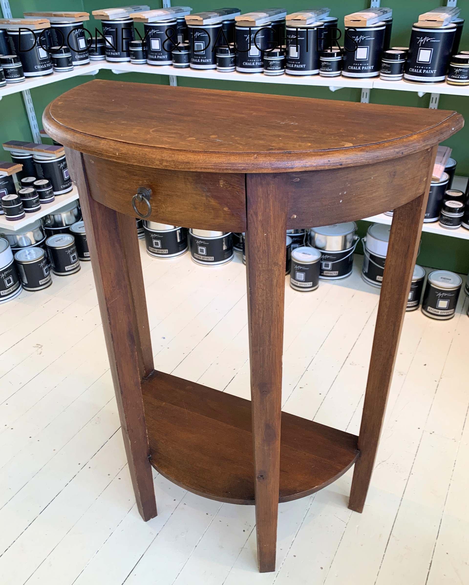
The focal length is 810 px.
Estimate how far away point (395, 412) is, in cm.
186.1
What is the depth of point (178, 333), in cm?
211.6
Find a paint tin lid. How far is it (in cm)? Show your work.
Pixel: (336, 229)
Endpoints: (311, 230), (356, 227)
Size in pixels = √((356 - 311)² + (230 - 227)²) = 45 px
Physical size ≈ 12.7 cm
Distance from the camera = focal length × physical size / size in pixels = 810 × 12.7 / 45 = 228.6 cm
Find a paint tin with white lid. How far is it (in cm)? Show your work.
Pixel: (441, 295)
Endpoints: (435, 318), (447, 270)
Size in pixels = √((447 - 435)² + (318 - 270)²) = 49 px
Physical size ≈ 13.1 cm
Distance from the camera = focal length × physical size / size in pixels = 810 × 13.1 / 49 = 216.6 cm
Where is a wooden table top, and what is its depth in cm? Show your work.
Pixel: (236, 129)
Endpoints: (43, 120), (462, 126)
Size in pixels = √((462 - 43)² + (126 - 120)²) = 419 px
Physical size ≈ 67.0 cm
Distance from the camera = focal length × physical size / size in pixels = 810 × 67.0 / 419 = 129.5 cm
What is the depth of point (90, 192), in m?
1.33
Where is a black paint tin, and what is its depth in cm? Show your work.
Pixel: (429, 54)
Endpoints: (416, 82), (441, 26)
Size in pixels = √((441 - 416)² + (82 - 26)²) = 61 px
Physical size ≈ 14.3 cm
Distance from the camera = focal length × physical size / size in pixels = 810 × 14.3 / 61 = 189.9 cm
